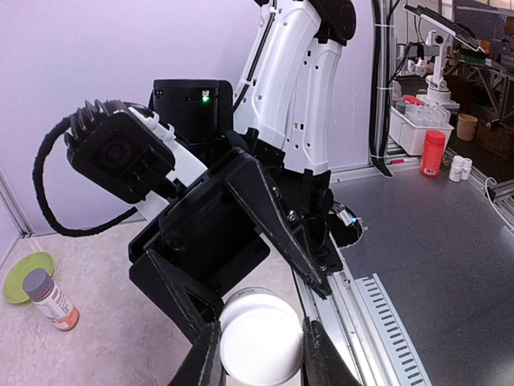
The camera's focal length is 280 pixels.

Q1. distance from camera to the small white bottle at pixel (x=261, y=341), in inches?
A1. 3 inches.

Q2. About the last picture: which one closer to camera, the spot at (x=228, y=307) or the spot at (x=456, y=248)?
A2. The spot at (x=228, y=307).

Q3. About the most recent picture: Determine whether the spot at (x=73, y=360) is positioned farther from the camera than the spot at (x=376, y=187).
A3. No.

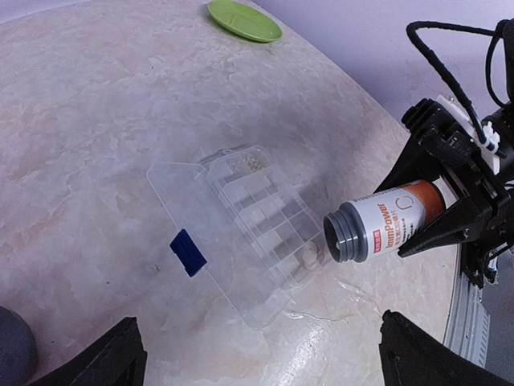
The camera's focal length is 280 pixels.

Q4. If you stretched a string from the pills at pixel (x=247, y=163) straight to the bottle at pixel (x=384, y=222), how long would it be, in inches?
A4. 6 inches.

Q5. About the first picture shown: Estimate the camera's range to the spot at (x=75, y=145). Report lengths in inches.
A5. 4 inches.

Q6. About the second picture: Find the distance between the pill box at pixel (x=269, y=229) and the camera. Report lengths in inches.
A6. 10 inches.

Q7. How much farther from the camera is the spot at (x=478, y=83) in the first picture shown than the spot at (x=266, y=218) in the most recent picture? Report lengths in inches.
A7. 98 inches.

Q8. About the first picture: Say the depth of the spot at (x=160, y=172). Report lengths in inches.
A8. 5 inches.

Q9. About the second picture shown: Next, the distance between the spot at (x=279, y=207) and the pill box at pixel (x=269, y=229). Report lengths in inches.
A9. 1 inch.

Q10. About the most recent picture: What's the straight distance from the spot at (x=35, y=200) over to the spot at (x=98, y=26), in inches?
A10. 11 inches.

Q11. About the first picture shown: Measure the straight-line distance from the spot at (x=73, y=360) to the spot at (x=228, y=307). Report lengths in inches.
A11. 17 inches.

